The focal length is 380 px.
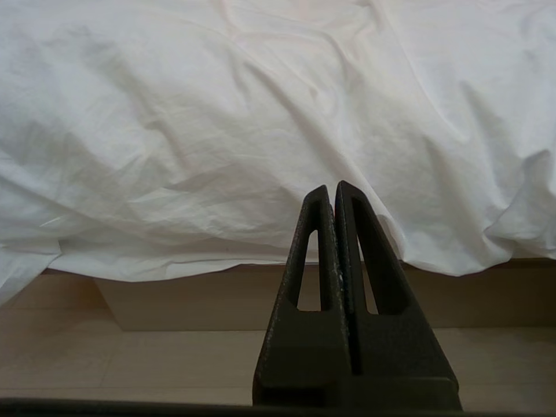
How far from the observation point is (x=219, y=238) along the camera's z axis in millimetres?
533

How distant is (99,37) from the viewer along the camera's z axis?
449mm

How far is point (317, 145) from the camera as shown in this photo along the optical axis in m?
0.41

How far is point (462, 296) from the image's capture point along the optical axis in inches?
29.02

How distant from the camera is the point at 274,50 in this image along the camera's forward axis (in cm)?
43.8

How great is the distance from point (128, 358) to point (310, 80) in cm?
68.9

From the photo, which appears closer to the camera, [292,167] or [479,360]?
[292,167]

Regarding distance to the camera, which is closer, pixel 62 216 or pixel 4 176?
pixel 4 176

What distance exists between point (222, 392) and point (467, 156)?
619 mm

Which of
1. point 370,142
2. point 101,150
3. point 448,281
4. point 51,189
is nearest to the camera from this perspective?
point 370,142

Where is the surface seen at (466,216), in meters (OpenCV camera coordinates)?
(0.215, 0.009, 0.418)

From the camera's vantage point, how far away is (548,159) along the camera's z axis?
0.39 meters

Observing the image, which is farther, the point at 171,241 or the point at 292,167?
the point at 171,241

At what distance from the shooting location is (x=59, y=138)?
44.4 cm

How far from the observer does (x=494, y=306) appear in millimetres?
755

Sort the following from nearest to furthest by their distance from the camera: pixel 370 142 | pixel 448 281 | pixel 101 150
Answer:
pixel 370 142 < pixel 101 150 < pixel 448 281

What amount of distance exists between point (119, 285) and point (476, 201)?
652 millimetres

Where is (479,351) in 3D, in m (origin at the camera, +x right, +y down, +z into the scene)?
(0.423, 0.301, 0.761)

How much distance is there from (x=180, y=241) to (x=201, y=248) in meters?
0.04

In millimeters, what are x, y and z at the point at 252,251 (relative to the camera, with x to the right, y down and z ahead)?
(-35, 61, 545)

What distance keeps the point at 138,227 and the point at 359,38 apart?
14.18 inches

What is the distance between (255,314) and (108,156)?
0.47 meters

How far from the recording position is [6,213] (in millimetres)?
508
